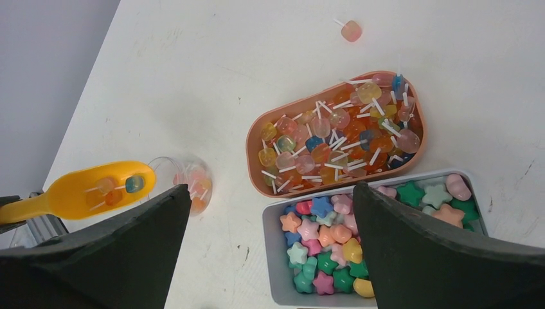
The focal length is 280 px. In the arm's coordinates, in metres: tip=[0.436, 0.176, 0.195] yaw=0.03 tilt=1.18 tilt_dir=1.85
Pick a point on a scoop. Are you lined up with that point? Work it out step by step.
Scoop: at (74, 199)
Where the gripper would land if lowered straight down: (355, 205)
Offset right in the picture ≈ -0.296 m
Offset up in the picture ≈ 0.008 m
Picture right, in the arm's axes = (cos(yaw), sin(yaw)) = (cos(0.03), sin(0.03)) = (1.000, 0.030)
Picture up, in the arm's axes = (-sin(yaw), cos(yaw)) = (-0.030, 1.000)
Move = offset right · picture right + offset up · picture up = -0.296 · (1.000, 0.030) + 0.008 · (-0.030, 1.000) = (-0.296, -0.001) m
New position = tip + move = (0.436, 0.176) + (-0.296, -0.001) = (0.140, 0.175) m
Distance to move = √((-0.296)² + (-0.001)²) = 0.296 m
Lined up (within 0.02 m)? 0.296 ≥ 0.02, so no
